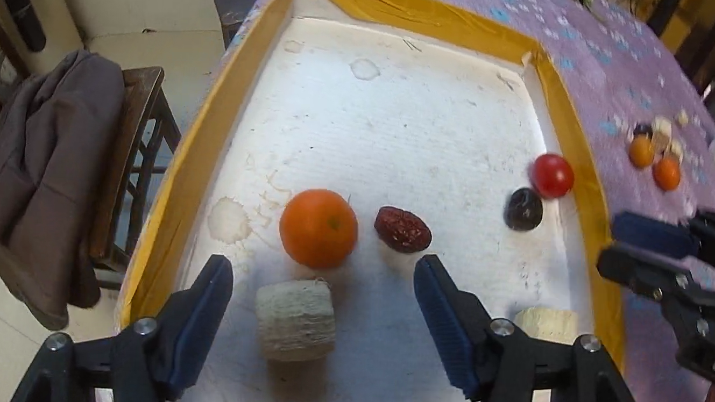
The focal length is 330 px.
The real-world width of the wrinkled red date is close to 20 millimetres.
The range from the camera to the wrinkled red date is 153 millimetres.
